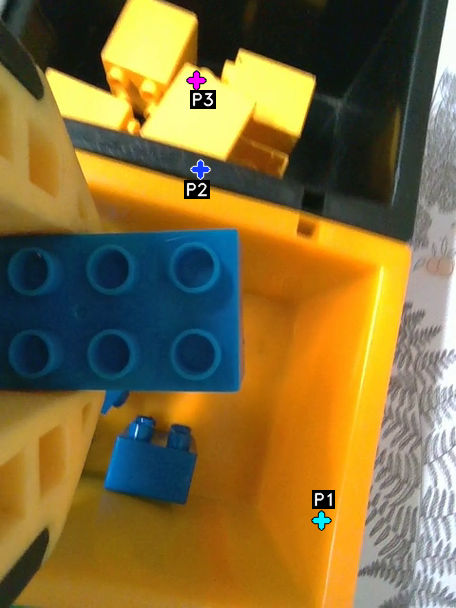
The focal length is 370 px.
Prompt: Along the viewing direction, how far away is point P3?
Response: Roughly 142mm.

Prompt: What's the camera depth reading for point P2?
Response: Roughly 113mm.

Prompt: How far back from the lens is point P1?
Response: Roughly 107mm.

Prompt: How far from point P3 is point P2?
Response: Roughly 55mm.

